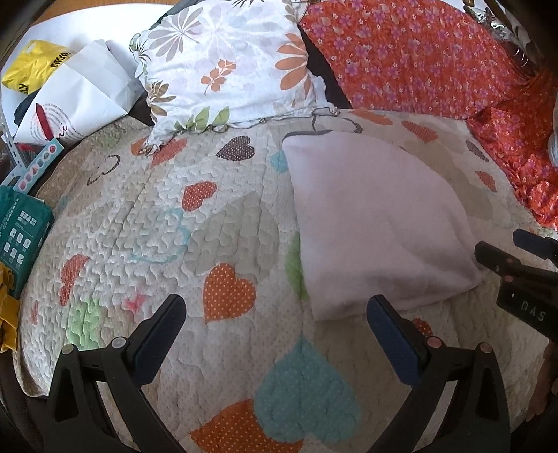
Seen from the camera, the spot at pixel [319, 87] lies at a depth of 40.6 cm.
Depth comparison of the spot at pixel [366, 155] and the spot at pixel [337, 55]: the farther is the spot at pixel [337, 55].
The spot at pixel [315, 317] lies at a distance from the spot at pixel [417, 112] of about 61.1 cm.
